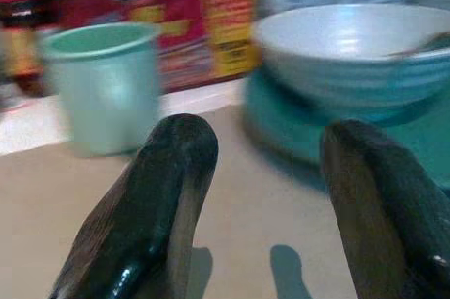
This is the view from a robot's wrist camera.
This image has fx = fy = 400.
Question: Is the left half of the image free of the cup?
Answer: no

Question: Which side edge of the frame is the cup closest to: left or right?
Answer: left

